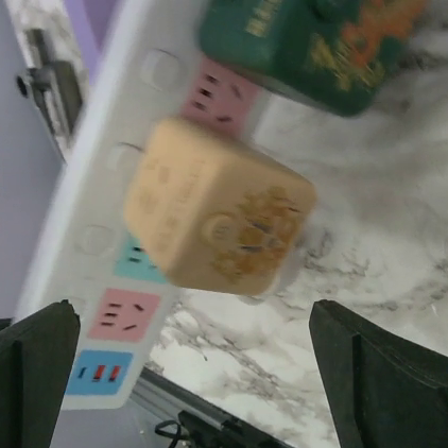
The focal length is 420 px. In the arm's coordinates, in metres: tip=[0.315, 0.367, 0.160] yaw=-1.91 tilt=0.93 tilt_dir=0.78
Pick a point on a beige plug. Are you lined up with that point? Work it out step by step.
Beige plug: pixel (219, 207)
Where the gripper would land if it went straight down: (399, 209)
Gap right in the picture ≈ -0.013 m
Gap up in the picture ≈ 0.029 m
Picture right, in the arm's axes = (cos(yaw), sin(yaw)) = (cos(-1.91), sin(-1.91)) = (-0.333, -0.943)
Picture up, in the arm's axes = (-sin(yaw), cos(yaw)) = (0.943, -0.333)
Move = gap right · picture right + gap up · picture up = -0.013 · (-0.333, -0.943) + 0.029 · (0.943, -0.333) = (0.032, 0.003) m
Goal = tip + move = (0.315, 0.367) + (0.032, 0.003) = (0.347, 0.370) m
Length of the move = √(0.032² + 0.003²) = 0.032 m
Lined up (within 0.02 m)? 0.032 ≥ 0.02, so no
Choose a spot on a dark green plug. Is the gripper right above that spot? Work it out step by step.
Dark green plug: pixel (313, 41)
Where the gripper would land if it went straight down: (399, 209)
Gap right in the picture ≈ 0.001 m
Gap up in the picture ≈ 0.084 m
Picture right, in the arm's axes = (cos(yaw), sin(yaw)) = (cos(-1.91), sin(-1.91)) = (-0.333, -0.943)
Picture up, in the arm's axes = (-sin(yaw), cos(yaw)) = (0.943, -0.333)
Move = gap right · picture right + gap up · picture up = 0.001 · (-0.333, -0.943) + 0.084 · (0.943, -0.333) = (0.079, -0.029) m
Goal = tip + move = (0.315, 0.367) + (0.079, -0.029) = (0.394, 0.338) m
Length of the move = √(0.079² + (-0.029)²) = 0.084 m
Lined up (within 0.02 m)? 0.084 ≥ 0.02, so no
